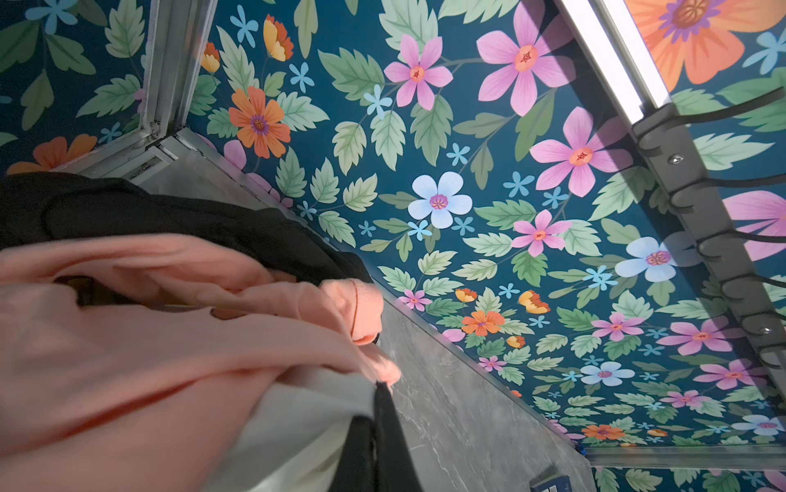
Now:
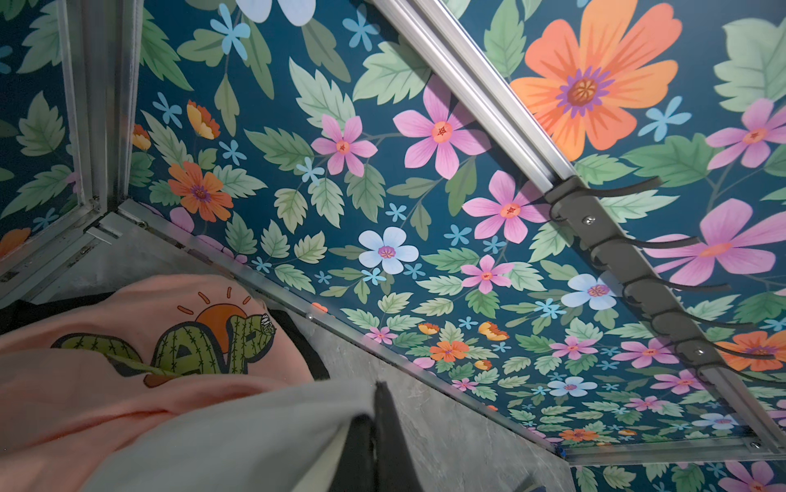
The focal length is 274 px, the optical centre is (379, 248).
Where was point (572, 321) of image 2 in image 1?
[621, 294]
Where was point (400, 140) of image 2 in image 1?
[479, 67]
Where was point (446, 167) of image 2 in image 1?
[522, 101]
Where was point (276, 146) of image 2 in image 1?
[347, 71]
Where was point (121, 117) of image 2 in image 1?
[197, 32]
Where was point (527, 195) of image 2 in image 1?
[603, 138]
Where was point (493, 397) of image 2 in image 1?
[519, 381]
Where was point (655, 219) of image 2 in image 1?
[740, 171]
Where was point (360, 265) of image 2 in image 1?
[407, 216]
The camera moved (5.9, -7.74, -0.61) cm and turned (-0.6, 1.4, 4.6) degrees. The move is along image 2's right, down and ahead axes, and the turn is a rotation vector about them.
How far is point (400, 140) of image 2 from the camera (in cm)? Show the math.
Same point in image 1: (479, 67)
Lens distortion: small, but non-square pixels can throw off triangulation
Estimated depth ~ 28.5 cm
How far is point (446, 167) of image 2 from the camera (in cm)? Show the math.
Same point in image 1: (522, 101)
Lens distortion: small, but non-square pixels can throw off triangulation
Estimated depth ~ 29.7 cm
